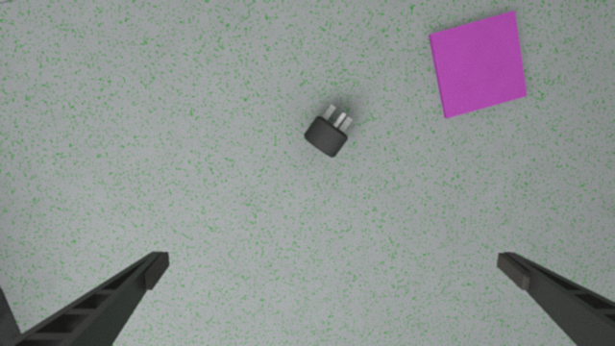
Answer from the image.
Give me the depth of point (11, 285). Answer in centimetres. 46.2 centimeters
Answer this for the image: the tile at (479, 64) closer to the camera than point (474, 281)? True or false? true
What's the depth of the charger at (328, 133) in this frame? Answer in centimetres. 40.0 centimeters
